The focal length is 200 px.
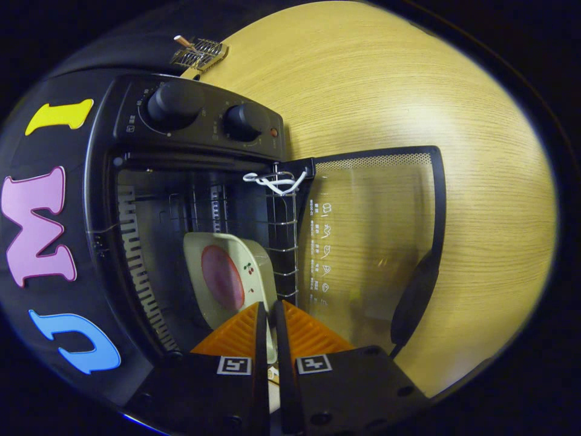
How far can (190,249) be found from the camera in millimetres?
199

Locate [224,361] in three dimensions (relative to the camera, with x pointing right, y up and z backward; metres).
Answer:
(-0.025, -0.069, -0.058)

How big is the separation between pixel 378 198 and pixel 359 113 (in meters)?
0.104

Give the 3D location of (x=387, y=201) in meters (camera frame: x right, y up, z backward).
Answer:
(0.086, 0.017, -0.160)

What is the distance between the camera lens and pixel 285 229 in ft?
0.566

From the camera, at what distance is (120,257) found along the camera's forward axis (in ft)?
0.241

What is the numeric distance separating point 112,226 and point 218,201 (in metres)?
0.171

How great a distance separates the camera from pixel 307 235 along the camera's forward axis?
20.3 centimetres

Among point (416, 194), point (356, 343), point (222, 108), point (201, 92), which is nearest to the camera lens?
point (201, 92)

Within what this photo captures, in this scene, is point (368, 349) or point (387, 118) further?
point (387, 118)

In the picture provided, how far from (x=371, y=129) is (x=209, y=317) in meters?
0.301

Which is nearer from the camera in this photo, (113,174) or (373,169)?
(113,174)

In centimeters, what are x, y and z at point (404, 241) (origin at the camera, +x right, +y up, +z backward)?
(10.2, -2.3, -15.4)

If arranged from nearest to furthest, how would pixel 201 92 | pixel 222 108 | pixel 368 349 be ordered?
pixel 368 349 < pixel 201 92 < pixel 222 108

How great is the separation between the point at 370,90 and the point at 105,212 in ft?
0.819

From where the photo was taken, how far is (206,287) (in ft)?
0.666

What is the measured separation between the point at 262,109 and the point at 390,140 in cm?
12.1

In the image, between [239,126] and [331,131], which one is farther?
[331,131]

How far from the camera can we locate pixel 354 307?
0.595 ft

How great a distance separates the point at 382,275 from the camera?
0.166 metres

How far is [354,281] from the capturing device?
0.181 meters

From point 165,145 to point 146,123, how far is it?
2.0 centimetres

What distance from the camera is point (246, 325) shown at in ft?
0.342
